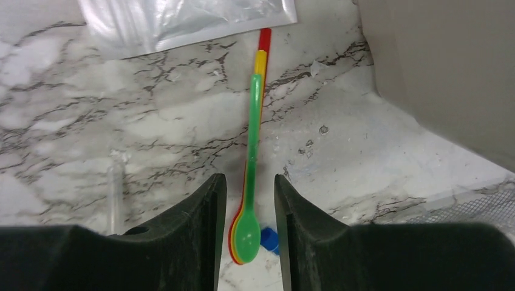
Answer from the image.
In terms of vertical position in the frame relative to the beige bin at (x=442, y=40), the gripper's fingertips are further down.
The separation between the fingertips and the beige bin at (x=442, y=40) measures 4.2 in.
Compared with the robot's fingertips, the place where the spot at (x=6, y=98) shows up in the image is higher.
